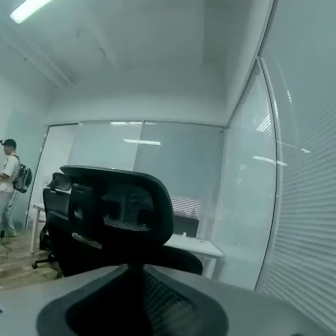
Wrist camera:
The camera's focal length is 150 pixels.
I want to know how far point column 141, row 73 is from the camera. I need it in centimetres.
274.7 cm
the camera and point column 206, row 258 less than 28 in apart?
no
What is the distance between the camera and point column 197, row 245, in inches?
56.8 in
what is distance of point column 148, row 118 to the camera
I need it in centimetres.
240.9 cm
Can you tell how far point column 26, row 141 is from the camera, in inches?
87.0 in
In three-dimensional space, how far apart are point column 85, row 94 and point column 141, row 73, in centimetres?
124.6 cm
